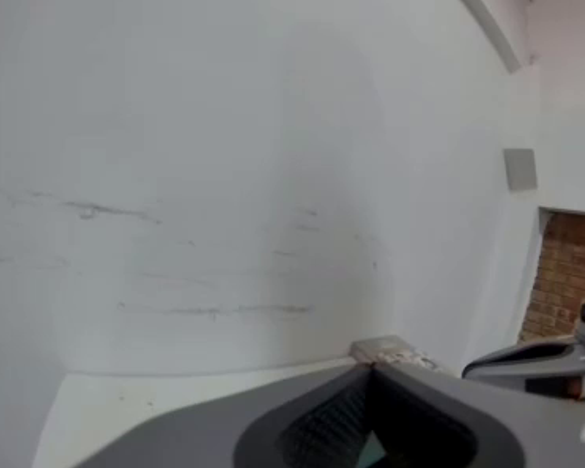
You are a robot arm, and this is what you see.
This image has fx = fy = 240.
Give me the range from the camera to the spot at pixel column 539, row 71.
[1] 15.5 cm [2] 131.2 cm [3] 31.5 cm [4] 64.3 cm
4
From where this photo was taken, how far away is the spot at pixel column 501, row 152?
[1] 37.8 cm [2] 78.8 cm
2
Compute the depth of the spot at pixel column 236, row 258 in camera coordinates.
[1] 86.5 cm [2] 61.3 cm [3] 43.5 cm [4] 121.8 cm
3
Estimate how far from the lens the spot at pixel column 411, row 40 is.
[1] 51.5 cm [2] 186.4 cm [3] 97.9 cm
1
